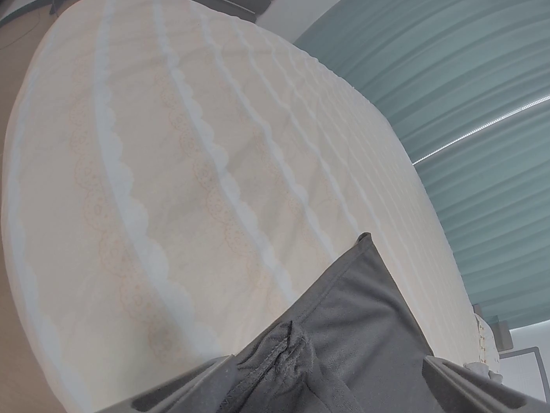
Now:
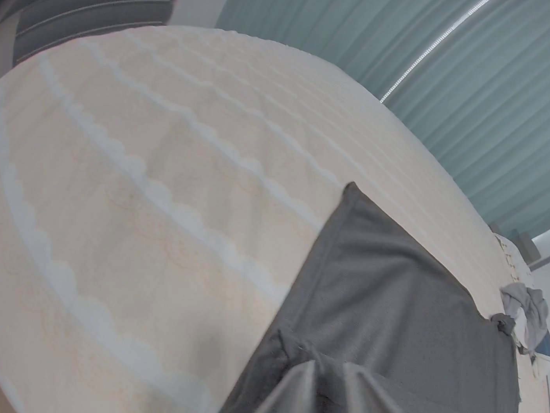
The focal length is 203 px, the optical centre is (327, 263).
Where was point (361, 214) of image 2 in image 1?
[367, 261]
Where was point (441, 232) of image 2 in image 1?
[426, 297]
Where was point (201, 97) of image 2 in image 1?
[278, 117]
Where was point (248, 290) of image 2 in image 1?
[272, 286]
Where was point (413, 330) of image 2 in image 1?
[378, 365]
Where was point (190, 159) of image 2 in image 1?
[259, 169]
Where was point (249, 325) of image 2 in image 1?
[265, 312]
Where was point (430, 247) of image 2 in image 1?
[412, 306]
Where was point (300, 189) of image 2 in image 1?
[329, 225]
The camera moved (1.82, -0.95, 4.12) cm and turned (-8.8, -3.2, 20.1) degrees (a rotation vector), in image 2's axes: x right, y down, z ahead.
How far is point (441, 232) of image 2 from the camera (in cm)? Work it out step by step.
Same point in image 1: (426, 297)
Lens distortion: too large to triangulate
Estimated depth ≈ 37.2 cm
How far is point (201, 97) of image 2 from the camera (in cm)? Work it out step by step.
Same point in image 1: (278, 117)
Lens distortion: too large to triangulate
Estimated depth ≈ 15.8 cm
